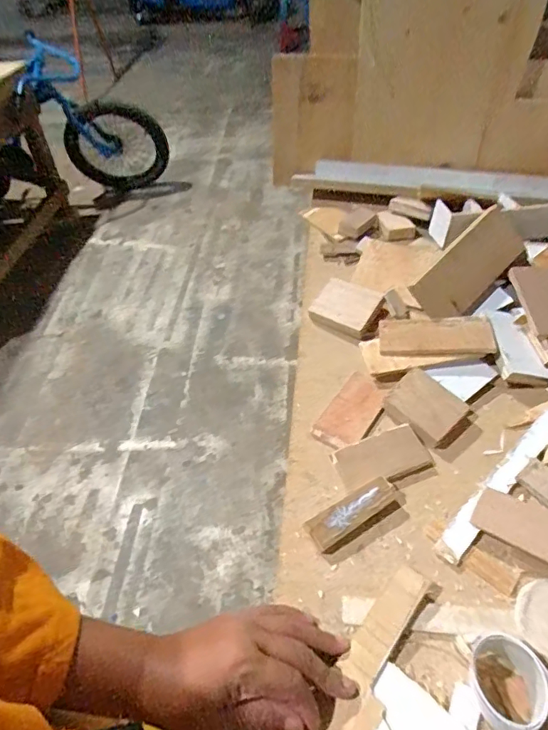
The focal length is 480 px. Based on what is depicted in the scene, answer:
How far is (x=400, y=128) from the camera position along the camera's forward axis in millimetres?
757

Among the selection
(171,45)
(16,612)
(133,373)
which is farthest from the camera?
(171,45)

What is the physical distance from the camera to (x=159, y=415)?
1.592m

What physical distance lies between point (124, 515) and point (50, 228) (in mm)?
1727

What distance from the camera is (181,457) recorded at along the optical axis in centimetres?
148.6

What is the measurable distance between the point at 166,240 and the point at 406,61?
167.9cm

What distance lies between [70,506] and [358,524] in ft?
3.971

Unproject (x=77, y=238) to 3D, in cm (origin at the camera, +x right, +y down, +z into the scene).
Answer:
(-102.4, -66.0, 251.1)

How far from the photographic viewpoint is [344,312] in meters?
0.611

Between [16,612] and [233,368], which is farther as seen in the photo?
[233,368]

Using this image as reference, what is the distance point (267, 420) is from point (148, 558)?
0.524 metres

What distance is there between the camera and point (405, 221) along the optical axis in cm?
73.7

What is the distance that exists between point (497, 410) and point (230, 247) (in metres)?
1.741

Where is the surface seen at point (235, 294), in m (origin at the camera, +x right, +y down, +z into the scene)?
(-0.157, -0.284, 1.948)

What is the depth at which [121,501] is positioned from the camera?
4.599ft

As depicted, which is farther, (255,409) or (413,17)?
(255,409)

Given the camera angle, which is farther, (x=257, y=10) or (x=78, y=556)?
(x=257, y=10)

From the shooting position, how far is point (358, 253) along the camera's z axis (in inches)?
26.99

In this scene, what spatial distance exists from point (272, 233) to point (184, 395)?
0.866 m

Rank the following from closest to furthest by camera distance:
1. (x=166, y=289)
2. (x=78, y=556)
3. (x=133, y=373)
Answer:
(x=78, y=556) < (x=133, y=373) < (x=166, y=289)

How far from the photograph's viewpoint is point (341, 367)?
0.567 meters

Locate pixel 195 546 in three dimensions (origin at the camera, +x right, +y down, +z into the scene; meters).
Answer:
(-0.210, 0.485, 1.283)

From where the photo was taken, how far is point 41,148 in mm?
2093
